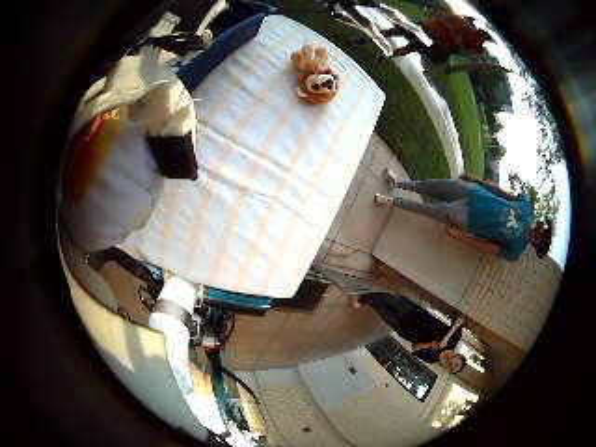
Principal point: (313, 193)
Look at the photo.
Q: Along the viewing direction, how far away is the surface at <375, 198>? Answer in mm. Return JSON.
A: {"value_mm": 1507}
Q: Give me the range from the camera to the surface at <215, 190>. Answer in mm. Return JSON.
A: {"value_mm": 234}
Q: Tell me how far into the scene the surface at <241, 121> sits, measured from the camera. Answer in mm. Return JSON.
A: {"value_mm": 226}
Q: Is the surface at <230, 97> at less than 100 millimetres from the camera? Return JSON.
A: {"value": false}
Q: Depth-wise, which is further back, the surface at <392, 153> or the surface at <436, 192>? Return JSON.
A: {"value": "surface at <392, 153>"}
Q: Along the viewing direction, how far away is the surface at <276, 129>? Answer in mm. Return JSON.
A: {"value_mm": 259}
